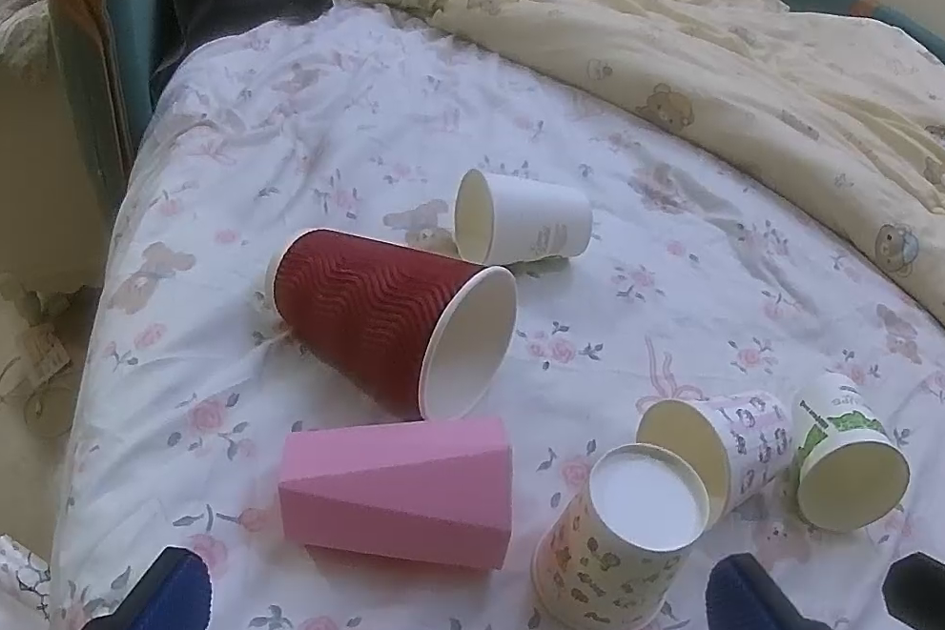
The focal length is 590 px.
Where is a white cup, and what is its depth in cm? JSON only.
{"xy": [525, 227], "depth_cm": 37.2}
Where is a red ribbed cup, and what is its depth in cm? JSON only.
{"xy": [392, 325], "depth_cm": 27.6}
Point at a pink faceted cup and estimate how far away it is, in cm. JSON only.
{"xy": [401, 492], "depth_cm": 23.1}
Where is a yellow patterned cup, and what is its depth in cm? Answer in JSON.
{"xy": [611, 554], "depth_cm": 21.6}
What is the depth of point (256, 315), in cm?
33.7
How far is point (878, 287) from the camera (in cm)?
45.1
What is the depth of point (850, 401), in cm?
29.5
